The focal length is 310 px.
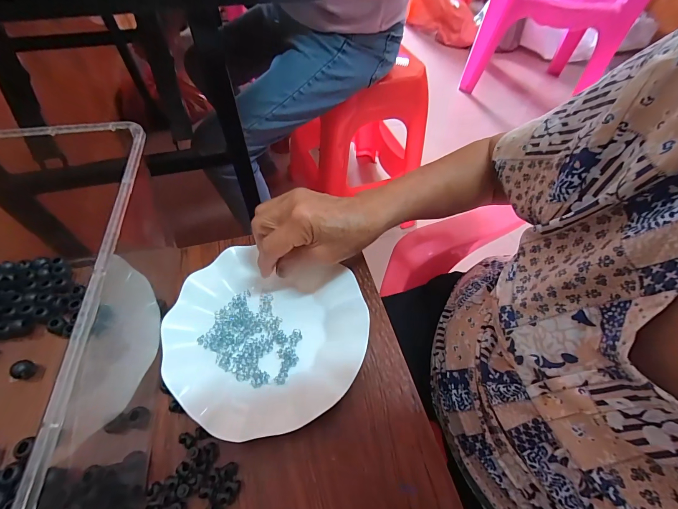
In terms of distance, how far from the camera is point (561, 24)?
1.369 m

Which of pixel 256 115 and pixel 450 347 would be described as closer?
pixel 450 347

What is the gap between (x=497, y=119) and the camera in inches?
64.56

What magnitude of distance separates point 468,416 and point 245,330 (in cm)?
24.1

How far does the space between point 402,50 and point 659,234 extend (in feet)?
2.475

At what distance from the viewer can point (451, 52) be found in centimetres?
196.7

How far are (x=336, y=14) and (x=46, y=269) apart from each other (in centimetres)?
58.7

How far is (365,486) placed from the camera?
0.245 meters

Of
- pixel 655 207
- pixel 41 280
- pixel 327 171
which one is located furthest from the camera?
pixel 327 171

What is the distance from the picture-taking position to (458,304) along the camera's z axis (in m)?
0.380

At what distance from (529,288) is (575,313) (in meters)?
0.037

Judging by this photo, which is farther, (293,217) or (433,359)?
(433,359)

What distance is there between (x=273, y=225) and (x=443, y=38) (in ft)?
7.357

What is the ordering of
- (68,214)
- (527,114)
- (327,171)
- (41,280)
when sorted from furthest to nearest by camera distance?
(527,114), (327,171), (68,214), (41,280)

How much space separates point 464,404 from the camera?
323 mm

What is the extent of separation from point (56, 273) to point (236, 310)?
0.200 m

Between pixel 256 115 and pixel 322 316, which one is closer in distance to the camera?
pixel 322 316

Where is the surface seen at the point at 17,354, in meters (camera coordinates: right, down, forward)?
(-0.310, 0.096, 0.301)

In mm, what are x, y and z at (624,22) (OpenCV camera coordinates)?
(1220, -992, 1336)

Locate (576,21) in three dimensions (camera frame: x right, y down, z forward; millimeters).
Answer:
(998, -979, 1314)

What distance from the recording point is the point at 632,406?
0.643 feet

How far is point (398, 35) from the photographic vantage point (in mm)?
628

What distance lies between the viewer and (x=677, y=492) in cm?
18.0
